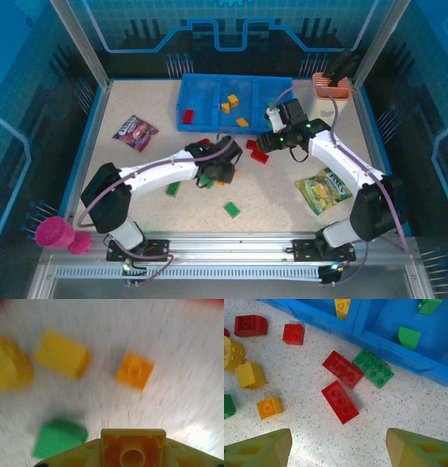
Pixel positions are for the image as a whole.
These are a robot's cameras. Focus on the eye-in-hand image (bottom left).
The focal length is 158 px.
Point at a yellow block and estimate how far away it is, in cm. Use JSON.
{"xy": [61, 353], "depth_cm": 13.8}
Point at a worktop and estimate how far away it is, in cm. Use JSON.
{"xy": [194, 386], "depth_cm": 18.5}
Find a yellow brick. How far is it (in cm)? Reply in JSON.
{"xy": [133, 453], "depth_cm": 8.0}
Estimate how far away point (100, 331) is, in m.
0.170
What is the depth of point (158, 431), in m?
0.077
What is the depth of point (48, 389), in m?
0.170
